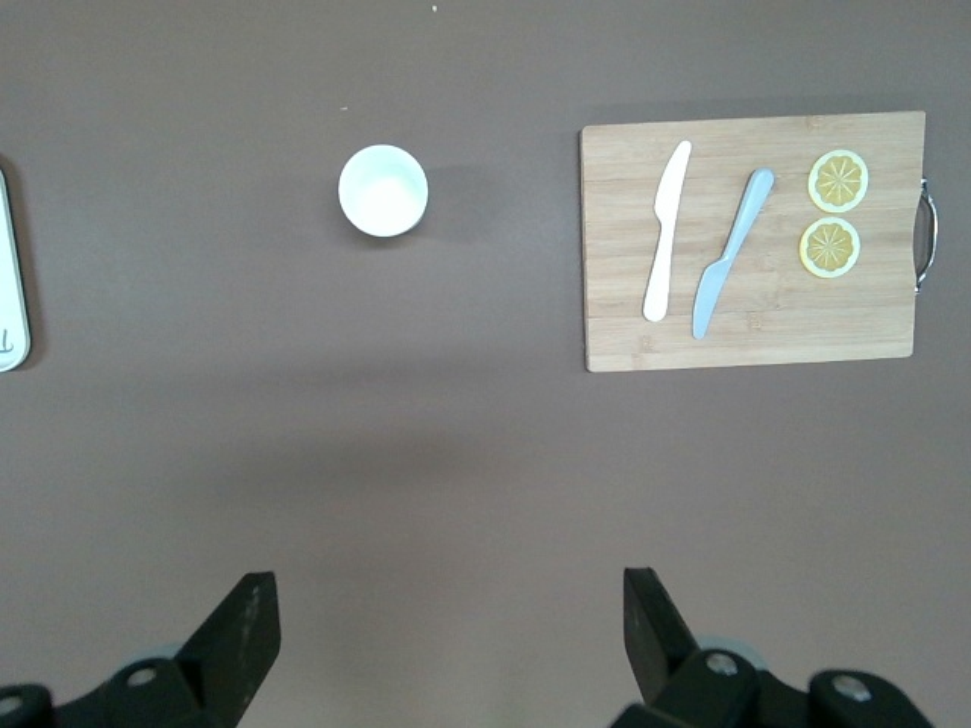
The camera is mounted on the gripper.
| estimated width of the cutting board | 32.5 cm |
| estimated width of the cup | 7.6 cm |
